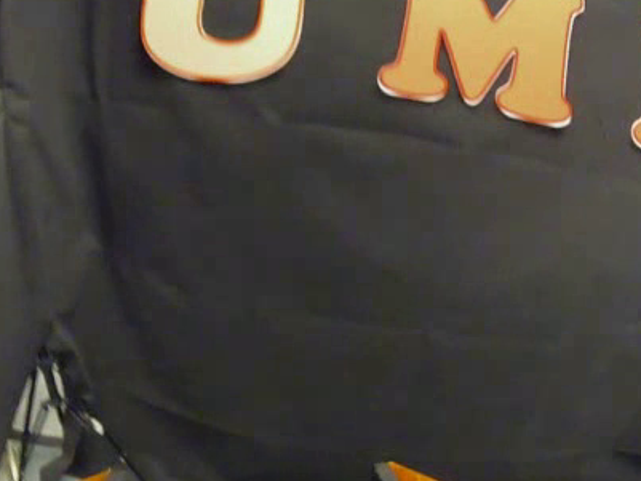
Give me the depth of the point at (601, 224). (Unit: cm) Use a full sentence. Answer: The camera is separated from the point at (601, 224) by 88.2cm.
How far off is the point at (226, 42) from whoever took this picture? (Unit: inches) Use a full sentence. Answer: The point at (226, 42) sits 30.4in from the camera.
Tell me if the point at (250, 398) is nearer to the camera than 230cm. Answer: Yep.
